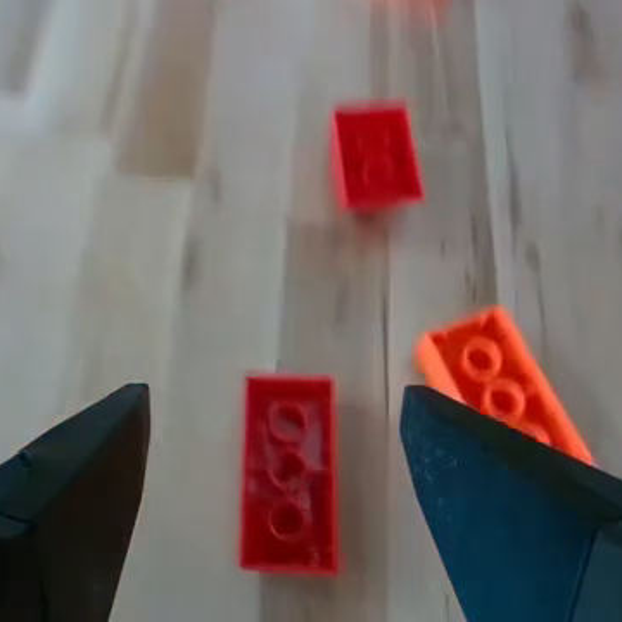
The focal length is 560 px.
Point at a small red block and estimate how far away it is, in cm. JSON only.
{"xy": [375, 163], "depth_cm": 23.4}
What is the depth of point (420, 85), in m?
0.273
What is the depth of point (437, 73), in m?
0.275
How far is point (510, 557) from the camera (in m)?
0.074
